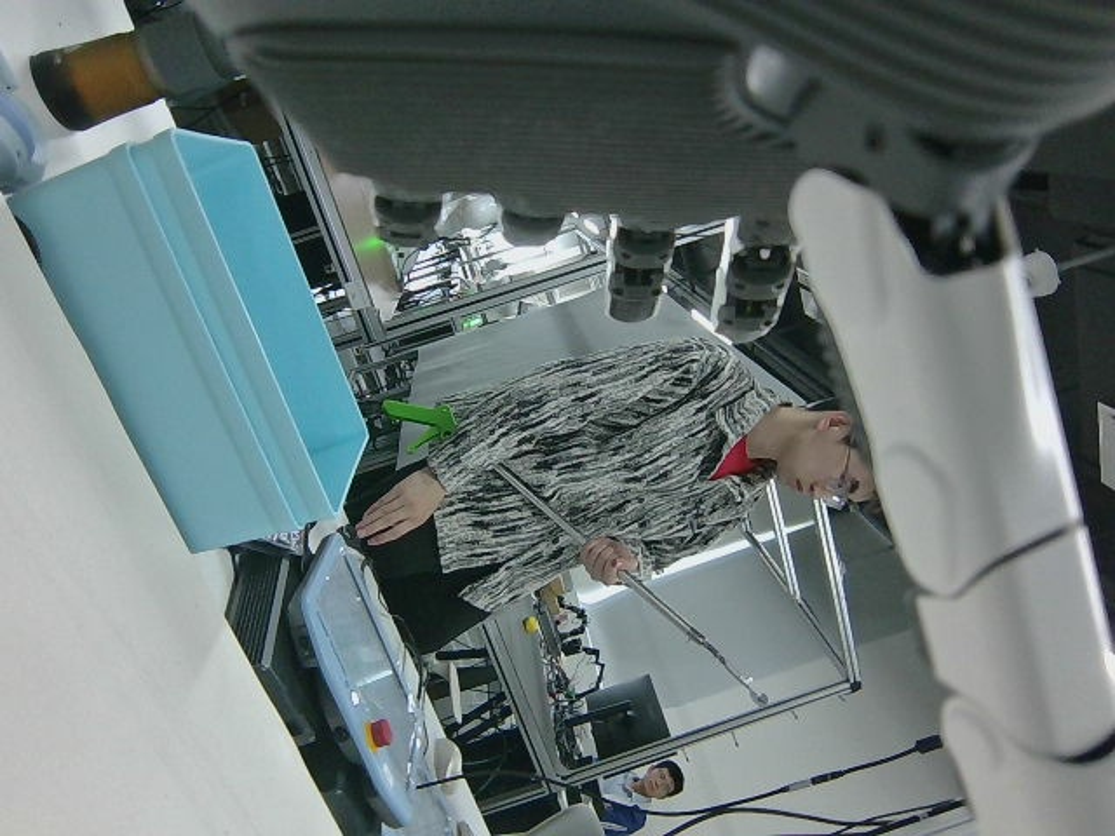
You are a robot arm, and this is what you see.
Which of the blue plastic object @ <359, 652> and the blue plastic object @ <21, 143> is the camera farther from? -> the blue plastic object @ <359, 652>
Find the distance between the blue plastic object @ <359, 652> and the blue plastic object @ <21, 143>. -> 63.3cm
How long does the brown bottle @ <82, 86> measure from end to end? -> 8.5cm
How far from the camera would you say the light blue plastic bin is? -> 59.5cm
